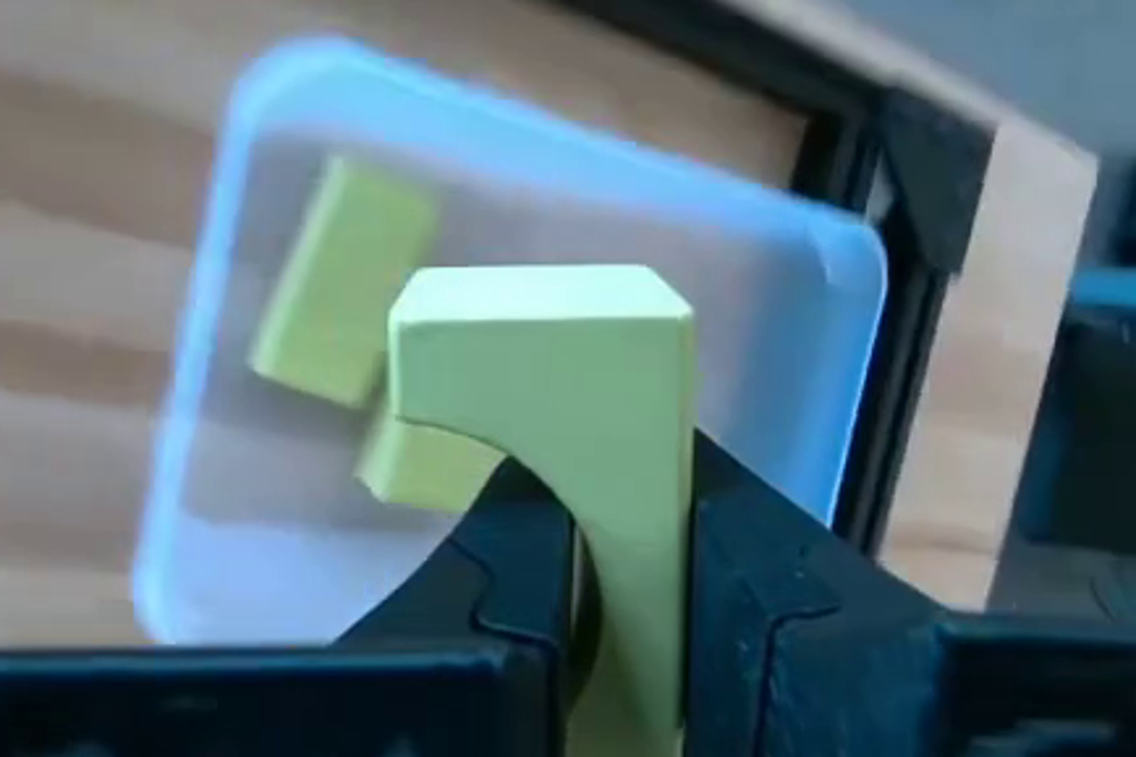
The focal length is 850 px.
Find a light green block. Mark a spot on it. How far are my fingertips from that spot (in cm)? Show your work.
Where the fingertips would meet: at (607, 467), depth ≈ 10.9 cm
Light green block: at (367, 226), depth ≈ 23.0 cm
Ahead = object depth - fingertip depth = 23.0 - 10.9 = 12.1 cm
Right of the fingertips ≈ -5.3 cm
Down from the fingertips ≈ -4.4 cm
Straight-line distance = sqrt(ahead^2 + right^2 + down^2) = sqrt(12.1^2 + (-5.3)^2 + (-4.4)^2) = 13.9 cm
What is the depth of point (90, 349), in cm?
21.7
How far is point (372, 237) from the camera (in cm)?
23.1
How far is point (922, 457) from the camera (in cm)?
37.0
